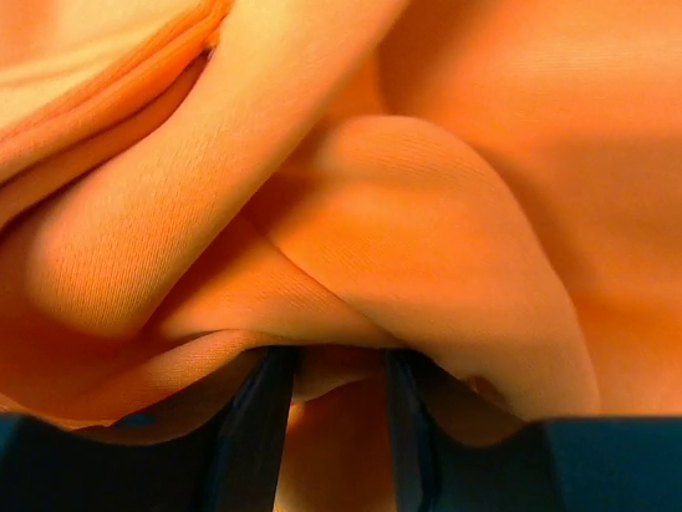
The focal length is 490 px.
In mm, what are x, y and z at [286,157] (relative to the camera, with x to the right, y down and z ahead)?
(-12, -21, 108)

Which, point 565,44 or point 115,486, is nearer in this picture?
point 115,486

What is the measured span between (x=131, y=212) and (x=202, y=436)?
0.054 m

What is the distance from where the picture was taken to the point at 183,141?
0.102 m

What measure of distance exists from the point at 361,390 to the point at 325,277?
4.5 centimetres

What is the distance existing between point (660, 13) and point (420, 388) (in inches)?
4.00

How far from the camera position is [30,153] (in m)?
0.097

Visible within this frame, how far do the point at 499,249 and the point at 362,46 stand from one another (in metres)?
0.052

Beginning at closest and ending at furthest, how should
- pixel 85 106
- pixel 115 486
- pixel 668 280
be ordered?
pixel 115 486 → pixel 85 106 → pixel 668 280

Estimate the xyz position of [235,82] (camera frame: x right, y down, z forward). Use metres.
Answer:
(-0.021, -0.035, 0.101)

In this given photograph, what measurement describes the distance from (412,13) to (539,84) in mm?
37

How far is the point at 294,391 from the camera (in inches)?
5.10

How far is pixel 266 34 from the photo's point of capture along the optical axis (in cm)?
10.1

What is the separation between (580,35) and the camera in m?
0.118

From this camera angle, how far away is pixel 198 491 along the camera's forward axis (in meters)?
0.064

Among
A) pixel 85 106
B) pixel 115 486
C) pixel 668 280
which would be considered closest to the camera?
pixel 115 486

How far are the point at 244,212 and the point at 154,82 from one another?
0.110 feet

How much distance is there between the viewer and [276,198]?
11.6 centimetres

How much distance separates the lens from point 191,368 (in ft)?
0.363

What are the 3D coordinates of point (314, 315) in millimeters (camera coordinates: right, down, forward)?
(-6, 13, 107)

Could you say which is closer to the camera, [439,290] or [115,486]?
[115,486]

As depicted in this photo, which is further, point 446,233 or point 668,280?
point 668,280

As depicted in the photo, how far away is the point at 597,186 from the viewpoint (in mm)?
125
